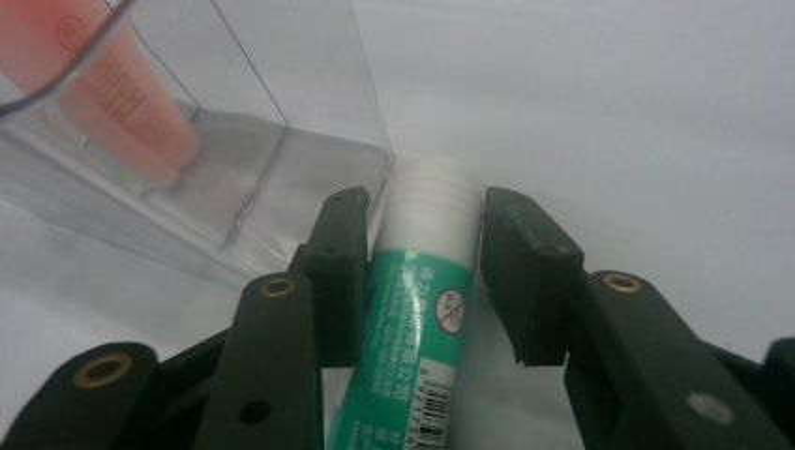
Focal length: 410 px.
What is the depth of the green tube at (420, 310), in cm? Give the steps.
Real size ≈ 1.9 cm
Endpoints: (370, 301), (463, 318)
Apparent size = √((463 - 370)² + (318 - 301)²) = 95 px
Depth = focal length · real size / apparent size = 410 · 1.9 / 95 = 8.2 cm
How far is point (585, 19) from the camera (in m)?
0.146
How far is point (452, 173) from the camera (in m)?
0.095
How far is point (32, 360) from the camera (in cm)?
12.4
